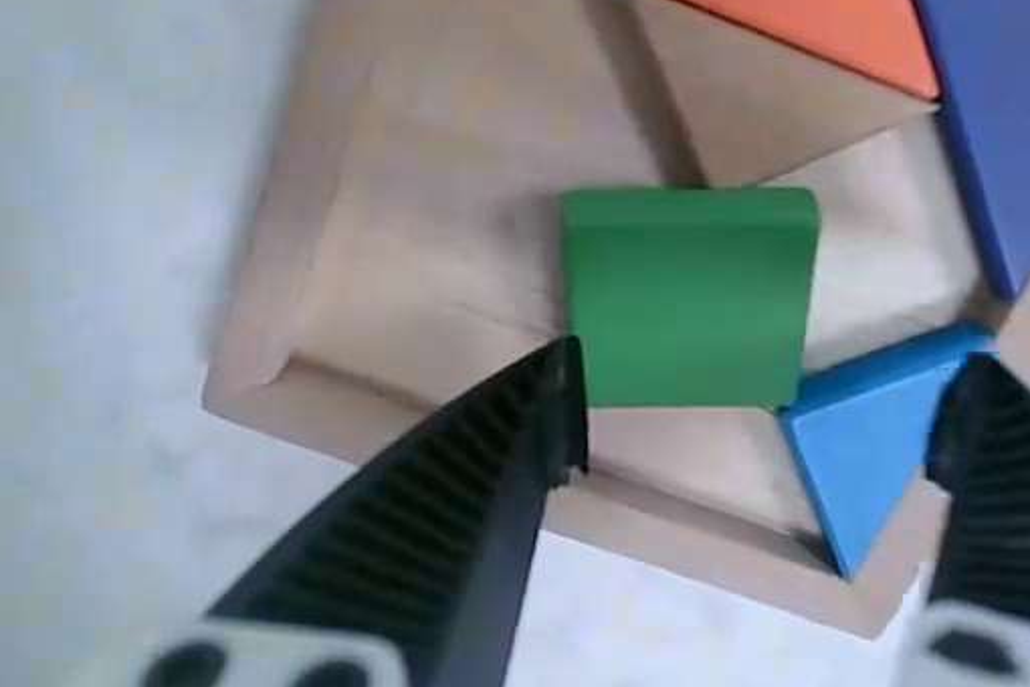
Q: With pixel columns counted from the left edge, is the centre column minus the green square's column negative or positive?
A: negative
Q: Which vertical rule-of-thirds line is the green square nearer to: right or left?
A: right
